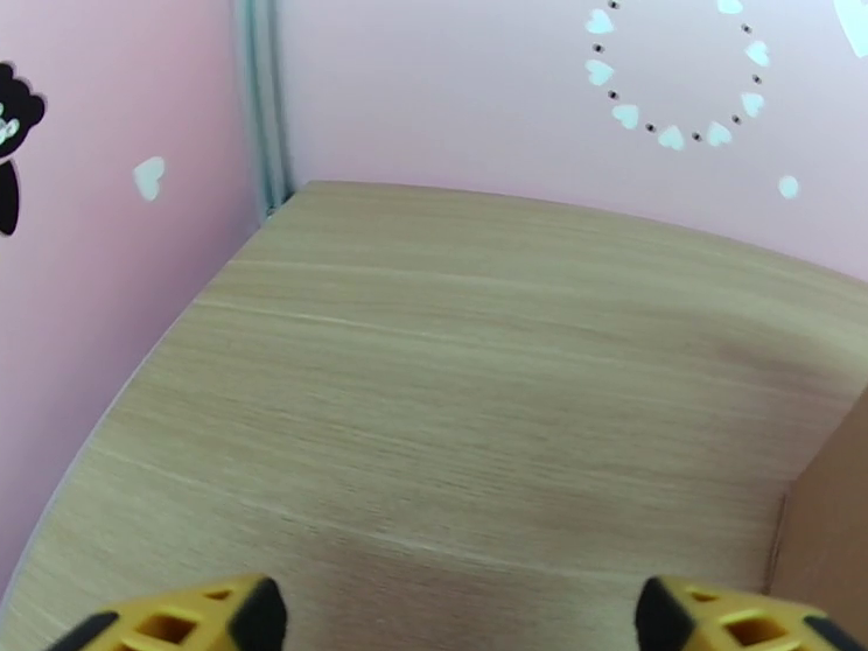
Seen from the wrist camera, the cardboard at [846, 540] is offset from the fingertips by 13.6 cm right.
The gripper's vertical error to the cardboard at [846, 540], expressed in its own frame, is 2.6 cm down.
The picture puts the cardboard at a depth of 11.9 cm.
